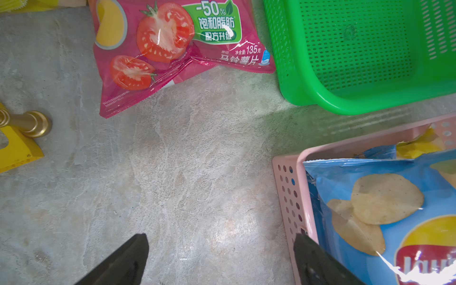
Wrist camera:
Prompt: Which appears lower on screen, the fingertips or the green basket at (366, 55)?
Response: the fingertips

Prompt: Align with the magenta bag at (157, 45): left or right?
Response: left

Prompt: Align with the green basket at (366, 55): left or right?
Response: right

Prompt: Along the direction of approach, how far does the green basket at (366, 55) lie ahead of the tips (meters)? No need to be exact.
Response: 0.27

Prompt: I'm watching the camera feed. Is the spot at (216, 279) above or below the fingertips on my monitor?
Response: below

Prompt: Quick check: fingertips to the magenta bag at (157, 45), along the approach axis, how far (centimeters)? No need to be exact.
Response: 11

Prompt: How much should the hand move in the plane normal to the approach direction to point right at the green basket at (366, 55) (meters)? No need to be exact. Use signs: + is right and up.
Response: 0.27, 0.10

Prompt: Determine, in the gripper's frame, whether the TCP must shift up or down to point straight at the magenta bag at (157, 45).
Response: up

